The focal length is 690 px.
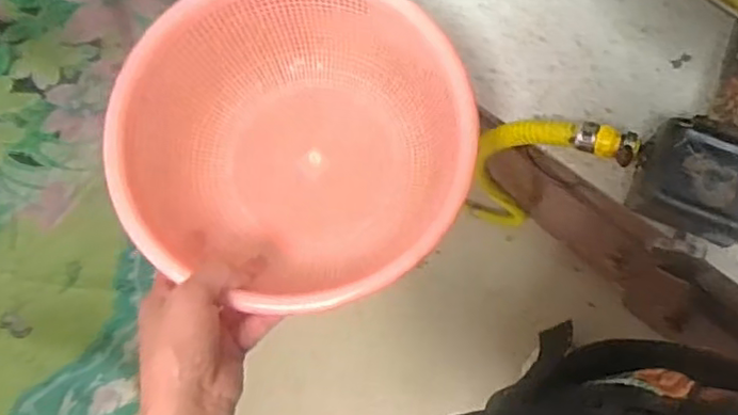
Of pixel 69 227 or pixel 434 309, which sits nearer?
pixel 69 227

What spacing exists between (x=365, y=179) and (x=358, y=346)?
774 mm

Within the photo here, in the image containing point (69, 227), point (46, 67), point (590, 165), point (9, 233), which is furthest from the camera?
point (69, 227)

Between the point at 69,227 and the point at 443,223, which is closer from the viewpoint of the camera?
the point at 443,223

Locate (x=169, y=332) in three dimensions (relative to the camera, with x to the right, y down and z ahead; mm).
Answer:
(-111, 72, 416)

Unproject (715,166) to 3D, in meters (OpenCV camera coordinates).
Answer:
(0.255, -0.030, 0.475)

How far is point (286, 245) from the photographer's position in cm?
54.3

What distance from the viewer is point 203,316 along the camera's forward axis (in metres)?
0.428

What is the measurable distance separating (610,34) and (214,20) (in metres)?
0.329

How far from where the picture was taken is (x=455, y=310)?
1282 millimetres

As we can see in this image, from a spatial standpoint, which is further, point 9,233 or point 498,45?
point 9,233

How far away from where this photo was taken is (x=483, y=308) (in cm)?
126.9

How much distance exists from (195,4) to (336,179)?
0.160 metres

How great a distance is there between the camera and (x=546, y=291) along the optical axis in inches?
48.69

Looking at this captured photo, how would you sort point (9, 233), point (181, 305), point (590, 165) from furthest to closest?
point (9, 233) > point (590, 165) > point (181, 305)

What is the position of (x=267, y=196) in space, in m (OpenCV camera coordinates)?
(-0.075, -0.007, 0.560)

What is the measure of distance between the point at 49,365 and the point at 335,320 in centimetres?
44.4

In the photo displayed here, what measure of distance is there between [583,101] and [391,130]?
175 mm

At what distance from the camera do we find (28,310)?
100.9cm

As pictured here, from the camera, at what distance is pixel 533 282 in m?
1.247

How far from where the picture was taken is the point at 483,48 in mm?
601

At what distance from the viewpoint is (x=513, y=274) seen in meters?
1.263

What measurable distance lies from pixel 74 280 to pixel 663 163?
0.857 m
